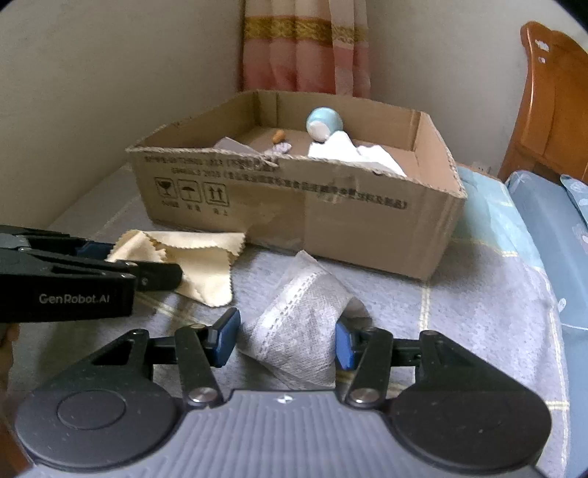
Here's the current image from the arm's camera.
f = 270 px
> Which one is less deep in the scene, the spot at pixel (x=345, y=159) or the point seen at (x=301, y=327)?
The point seen at (x=301, y=327)
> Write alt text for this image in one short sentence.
A black gripper reaches for a crumpled pale bag beside an open cardboard box on a cloth-covered table.
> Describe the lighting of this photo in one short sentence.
The scene is lit by soft, fairly even indoor light.
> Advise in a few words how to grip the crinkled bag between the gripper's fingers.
Pinch gently, avoid tearing it
